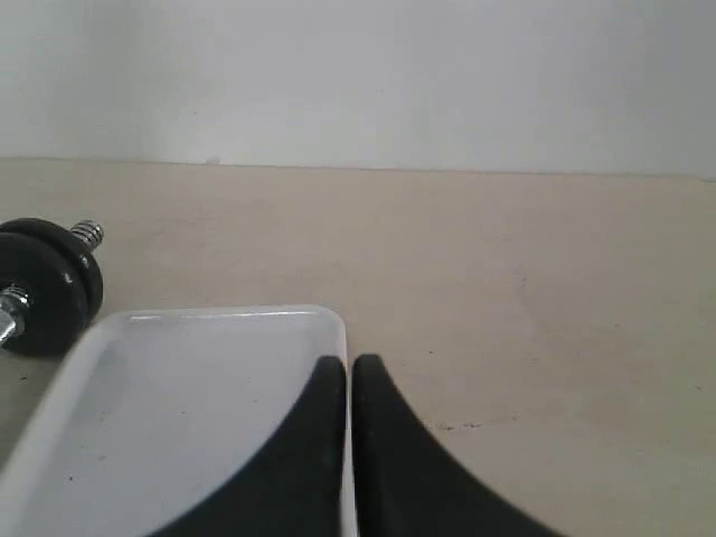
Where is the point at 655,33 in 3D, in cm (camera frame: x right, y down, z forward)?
(30.7, -21.7, 57.2)

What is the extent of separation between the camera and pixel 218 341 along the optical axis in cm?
41.4

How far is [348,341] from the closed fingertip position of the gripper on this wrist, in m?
0.297

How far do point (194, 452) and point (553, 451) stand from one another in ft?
0.702

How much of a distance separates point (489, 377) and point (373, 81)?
14.67 inches

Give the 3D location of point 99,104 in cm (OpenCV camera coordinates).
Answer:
(-30.8, -16.7, 66.6)

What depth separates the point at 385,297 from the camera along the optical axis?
0.463 metres

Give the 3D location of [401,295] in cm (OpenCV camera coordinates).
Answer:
(3.8, 4.4, 46.4)

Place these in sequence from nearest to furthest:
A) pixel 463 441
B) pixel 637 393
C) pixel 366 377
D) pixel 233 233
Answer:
pixel 366 377, pixel 463 441, pixel 637 393, pixel 233 233

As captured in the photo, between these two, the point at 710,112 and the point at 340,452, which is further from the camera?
the point at 710,112

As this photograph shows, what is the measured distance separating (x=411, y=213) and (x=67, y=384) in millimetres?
356

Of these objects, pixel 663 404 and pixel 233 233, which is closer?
pixel 663 404

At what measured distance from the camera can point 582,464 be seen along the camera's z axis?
0.324 m

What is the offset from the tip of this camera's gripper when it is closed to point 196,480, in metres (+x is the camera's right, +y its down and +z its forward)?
(-0.090, 0.102, 0.195)

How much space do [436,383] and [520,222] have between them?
0.841 feet

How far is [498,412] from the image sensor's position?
0.358 metres

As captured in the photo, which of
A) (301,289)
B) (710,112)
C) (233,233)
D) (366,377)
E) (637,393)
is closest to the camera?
(366,377)

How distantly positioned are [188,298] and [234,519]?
41.9 centimetres

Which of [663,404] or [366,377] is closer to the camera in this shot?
[366,377]

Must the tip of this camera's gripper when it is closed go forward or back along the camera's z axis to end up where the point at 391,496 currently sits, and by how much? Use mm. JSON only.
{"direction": "back", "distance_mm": 53}

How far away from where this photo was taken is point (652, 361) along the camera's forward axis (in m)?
0.397

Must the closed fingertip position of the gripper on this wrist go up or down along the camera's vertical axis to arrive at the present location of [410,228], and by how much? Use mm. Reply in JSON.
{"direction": "up", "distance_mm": 48}

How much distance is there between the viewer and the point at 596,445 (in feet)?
1.101

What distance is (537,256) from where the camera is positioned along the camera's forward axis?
0.518 meters

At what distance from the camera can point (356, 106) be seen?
64.2 centimetres

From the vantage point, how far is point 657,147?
0.643 metres

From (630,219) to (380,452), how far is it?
57.5cm
